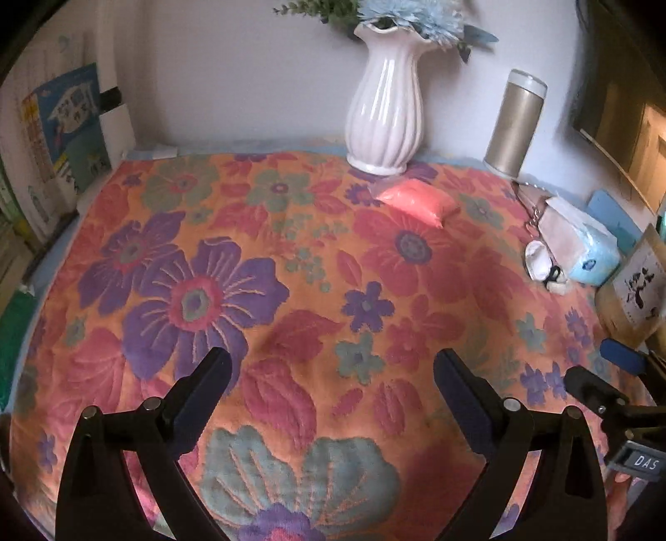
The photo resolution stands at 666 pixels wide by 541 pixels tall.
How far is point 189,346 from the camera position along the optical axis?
0.13m

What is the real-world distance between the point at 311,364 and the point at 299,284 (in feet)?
0.18

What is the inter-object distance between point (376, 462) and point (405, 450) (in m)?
0.01

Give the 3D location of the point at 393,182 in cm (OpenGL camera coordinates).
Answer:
(6.8, 10.3, -25.8)

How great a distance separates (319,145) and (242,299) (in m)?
0.25

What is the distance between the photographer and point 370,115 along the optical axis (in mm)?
215

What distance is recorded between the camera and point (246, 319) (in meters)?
0.14

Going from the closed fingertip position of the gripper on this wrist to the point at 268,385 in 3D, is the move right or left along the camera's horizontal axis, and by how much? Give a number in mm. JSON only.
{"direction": "left", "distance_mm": 31}

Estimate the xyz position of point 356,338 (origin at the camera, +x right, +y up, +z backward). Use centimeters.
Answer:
(1.4, -3.4, -14.1)

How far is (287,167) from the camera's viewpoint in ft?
0.85

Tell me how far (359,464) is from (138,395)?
0.401 feet

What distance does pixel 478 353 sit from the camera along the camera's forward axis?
137 millimetres

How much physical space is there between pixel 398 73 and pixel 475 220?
17.0cm

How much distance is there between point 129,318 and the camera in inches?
5.14

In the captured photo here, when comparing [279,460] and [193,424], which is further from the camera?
[279,460]

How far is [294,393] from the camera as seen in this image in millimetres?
118

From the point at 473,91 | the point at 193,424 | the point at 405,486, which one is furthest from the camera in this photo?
the point at 473,91

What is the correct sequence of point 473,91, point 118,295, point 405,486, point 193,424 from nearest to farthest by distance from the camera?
point 193,424
point 405,486
point 118,295
point 473,91

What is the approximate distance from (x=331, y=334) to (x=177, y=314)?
3.79 inches

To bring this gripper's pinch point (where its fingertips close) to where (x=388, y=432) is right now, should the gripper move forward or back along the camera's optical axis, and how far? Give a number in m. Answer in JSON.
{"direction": "back", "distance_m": 0.023}

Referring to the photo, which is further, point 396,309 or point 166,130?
point 166,130

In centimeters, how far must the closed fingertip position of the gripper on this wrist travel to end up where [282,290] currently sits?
4.9

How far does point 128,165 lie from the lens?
227mm

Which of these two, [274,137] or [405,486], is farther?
[274,137]

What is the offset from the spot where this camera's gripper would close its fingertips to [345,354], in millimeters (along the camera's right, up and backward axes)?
(8, -6, -4)

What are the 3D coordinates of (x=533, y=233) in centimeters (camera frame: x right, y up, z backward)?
(24.3, 5.4, -23.4)

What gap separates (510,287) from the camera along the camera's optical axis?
17.6 centimetres
